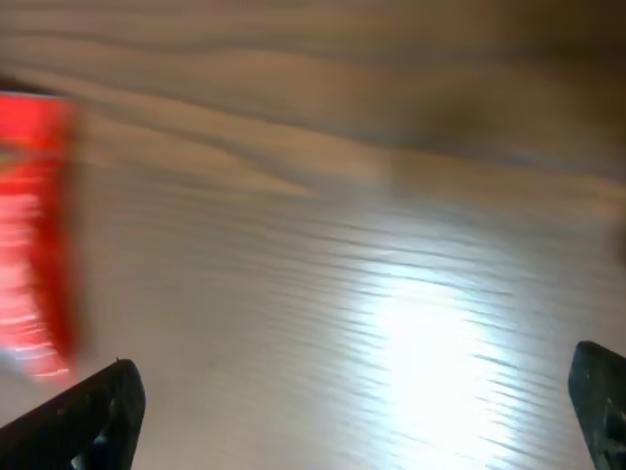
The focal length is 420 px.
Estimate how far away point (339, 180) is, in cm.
15.1
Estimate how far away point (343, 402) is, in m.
0.172
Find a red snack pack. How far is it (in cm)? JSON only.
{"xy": [3, 196], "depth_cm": 20.8}
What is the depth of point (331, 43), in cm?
14.2
